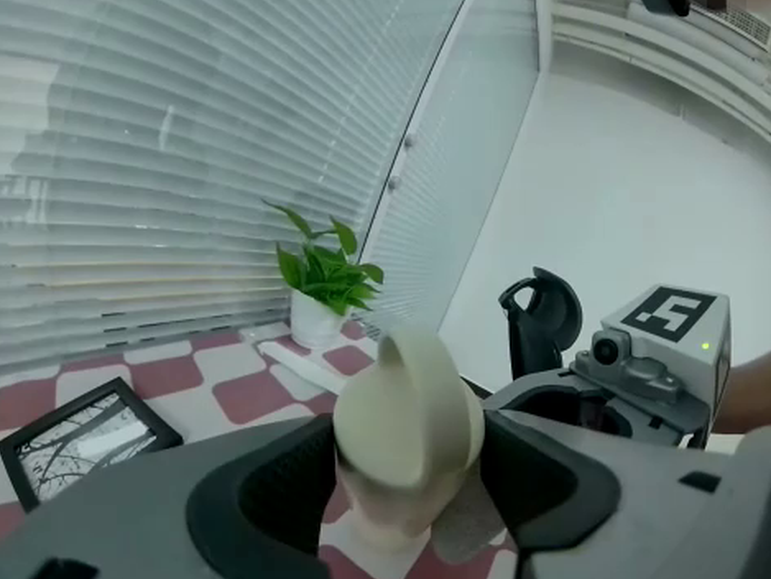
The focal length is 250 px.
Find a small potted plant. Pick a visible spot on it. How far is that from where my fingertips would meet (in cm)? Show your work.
Where the fingertips would meet: pixel (425, 407), depth ≈ 11.0 cm
Small potted plant: pixel (327, 283), depth ≈ 35.8 cm
Forward = object depth − fingertip depth = 35.8 − 11.0 = 24.8 cm
Right of the fingertips ≈ -12.7 cm
Down from the fingertips ≈ -6.8 cm
Total distance = √(forward² + right² + down²) = √(24.8² + (-12.7)² + (-6.8)²) = 28.7 cm
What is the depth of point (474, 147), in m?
0.920
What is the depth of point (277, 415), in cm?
25.1
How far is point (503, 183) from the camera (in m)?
1.481
